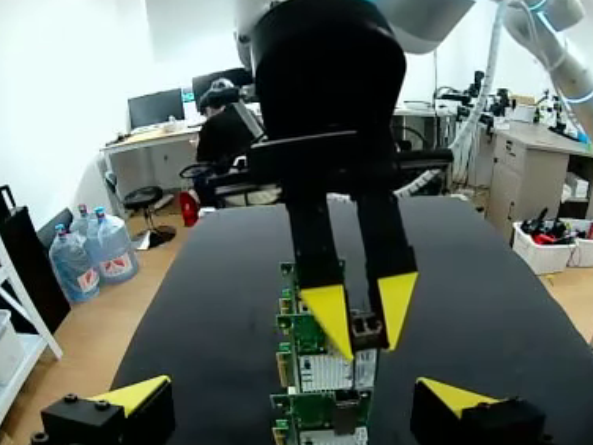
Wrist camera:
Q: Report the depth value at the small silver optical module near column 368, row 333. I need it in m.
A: 0.17
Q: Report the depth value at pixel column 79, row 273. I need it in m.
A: 1.68
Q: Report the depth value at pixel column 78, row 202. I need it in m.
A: 2.21
